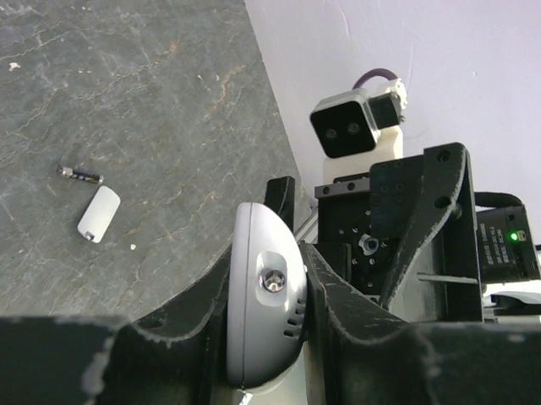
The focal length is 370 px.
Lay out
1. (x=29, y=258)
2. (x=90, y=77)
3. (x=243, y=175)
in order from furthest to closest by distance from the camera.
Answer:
(x=243, y=175), (x=90, y=77), (x=29, y=258)

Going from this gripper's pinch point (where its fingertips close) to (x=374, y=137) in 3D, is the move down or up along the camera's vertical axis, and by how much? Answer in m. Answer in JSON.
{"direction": "up", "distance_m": 0.066}

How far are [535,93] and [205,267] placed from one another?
2.088ft

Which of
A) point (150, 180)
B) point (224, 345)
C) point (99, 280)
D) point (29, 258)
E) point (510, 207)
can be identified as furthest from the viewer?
point (150, 180)

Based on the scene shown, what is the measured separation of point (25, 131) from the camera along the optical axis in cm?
32.7

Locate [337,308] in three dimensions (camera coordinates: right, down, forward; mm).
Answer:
(15, 24, 82)

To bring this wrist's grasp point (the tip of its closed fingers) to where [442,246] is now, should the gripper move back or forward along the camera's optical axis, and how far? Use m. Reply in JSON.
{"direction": "forward", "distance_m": 0.048}

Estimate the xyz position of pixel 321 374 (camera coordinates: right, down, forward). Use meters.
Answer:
(0.011, 0.037, 0.078)

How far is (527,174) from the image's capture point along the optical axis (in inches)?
26.72

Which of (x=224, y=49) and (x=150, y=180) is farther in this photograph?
(x=224, y=49)

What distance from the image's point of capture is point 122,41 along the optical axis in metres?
0.439

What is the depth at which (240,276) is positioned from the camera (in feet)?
0.286

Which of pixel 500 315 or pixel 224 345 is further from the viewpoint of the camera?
pixel 500 315

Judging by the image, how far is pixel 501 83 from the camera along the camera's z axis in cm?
64.3

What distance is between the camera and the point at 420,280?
0.164 meters

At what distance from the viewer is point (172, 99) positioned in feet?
1.626

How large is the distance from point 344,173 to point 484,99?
54.8cm

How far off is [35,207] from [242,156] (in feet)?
1.142

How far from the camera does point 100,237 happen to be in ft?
1.196

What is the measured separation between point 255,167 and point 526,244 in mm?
466

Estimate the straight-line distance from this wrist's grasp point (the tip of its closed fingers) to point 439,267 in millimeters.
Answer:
99

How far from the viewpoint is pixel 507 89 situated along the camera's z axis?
0.643 m

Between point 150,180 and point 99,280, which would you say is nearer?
point 99,280

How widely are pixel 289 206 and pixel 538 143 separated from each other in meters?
0.627

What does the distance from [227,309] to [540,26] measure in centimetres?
75.3

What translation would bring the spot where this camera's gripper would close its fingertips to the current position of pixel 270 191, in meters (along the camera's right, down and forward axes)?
(-0.001, -0.028, 0.123)

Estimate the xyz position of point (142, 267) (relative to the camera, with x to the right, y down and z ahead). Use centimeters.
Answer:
(-14.4, 7.4, 41.1)
